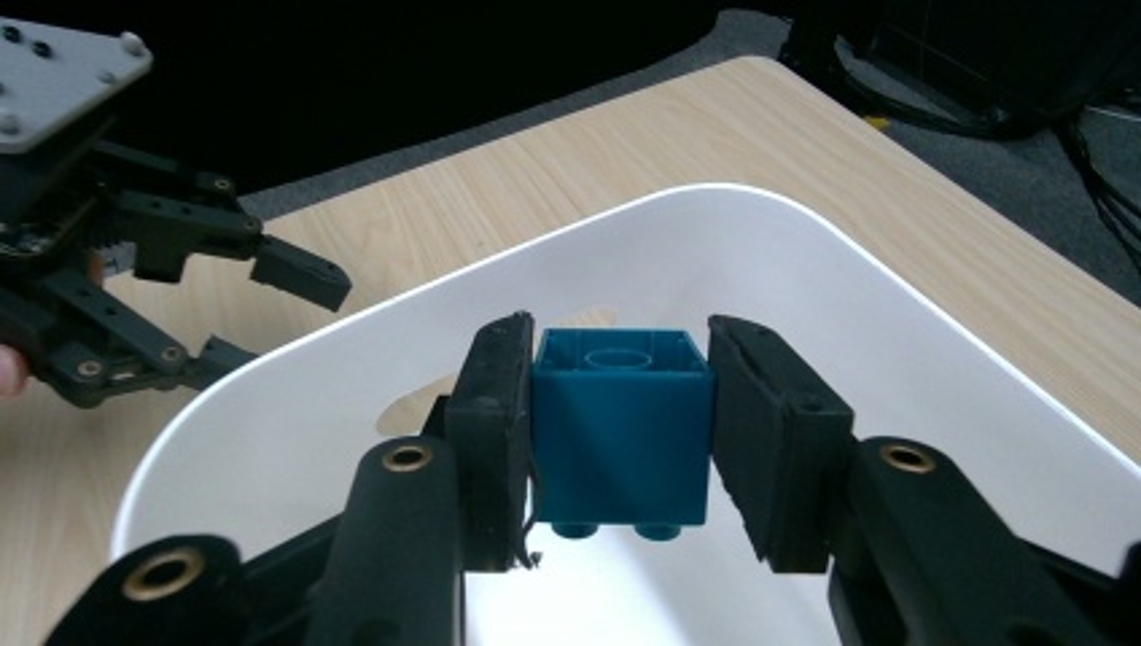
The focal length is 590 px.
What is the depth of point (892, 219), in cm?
36.9
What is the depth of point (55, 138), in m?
0.166
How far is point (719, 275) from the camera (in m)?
0.192
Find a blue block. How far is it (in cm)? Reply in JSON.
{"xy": [620, 380], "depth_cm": 9.3}
